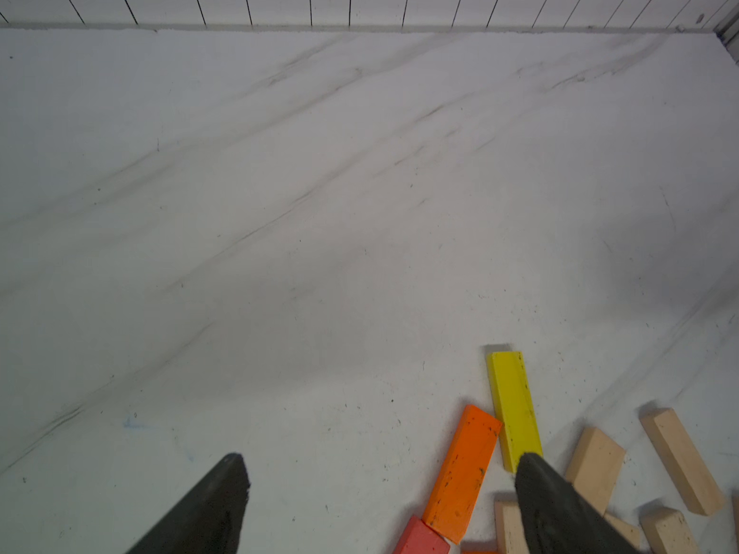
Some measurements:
Seen from the camera, the yellow block lies at a depth of 265mm.
Relative to the gripper, the yellow block is on the right.
